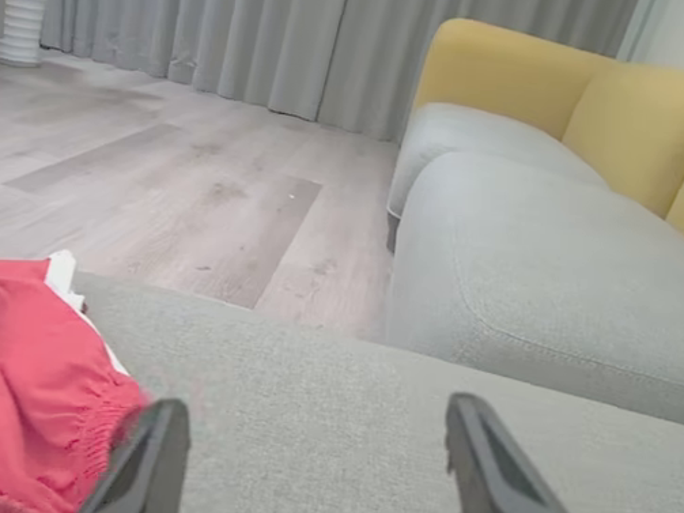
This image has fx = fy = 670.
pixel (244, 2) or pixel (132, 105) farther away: Pixel (244, 2).
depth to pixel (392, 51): 13 ft.
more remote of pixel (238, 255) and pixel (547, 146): Pixel (547, 146).
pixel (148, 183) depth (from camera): 7 ft.
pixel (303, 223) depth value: 7 ft.
